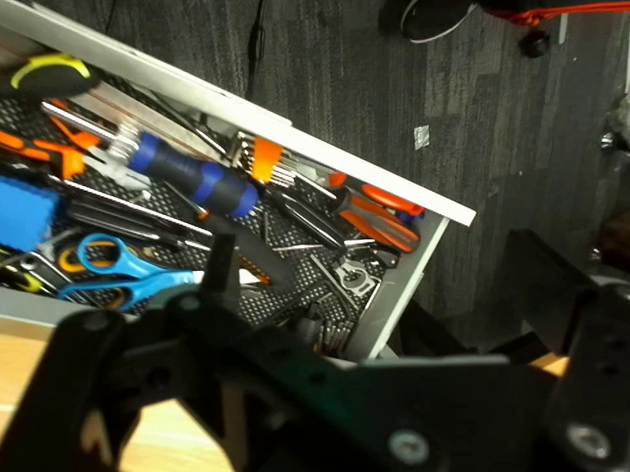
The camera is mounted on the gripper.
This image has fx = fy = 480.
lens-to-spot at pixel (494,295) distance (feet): 5.2
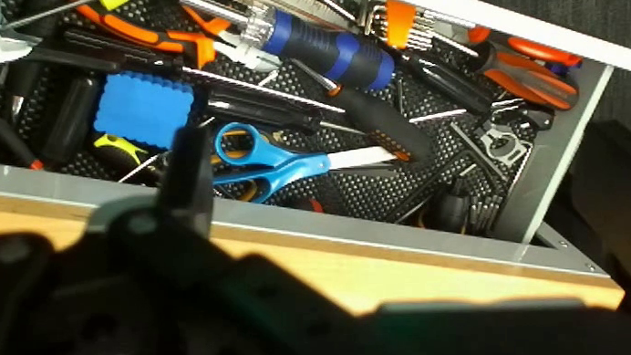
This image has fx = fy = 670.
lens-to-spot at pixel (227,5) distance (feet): 1.4
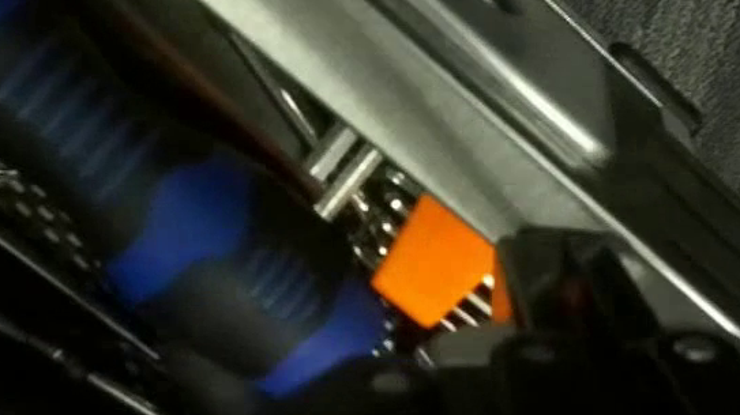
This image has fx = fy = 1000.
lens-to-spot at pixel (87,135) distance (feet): 0.6
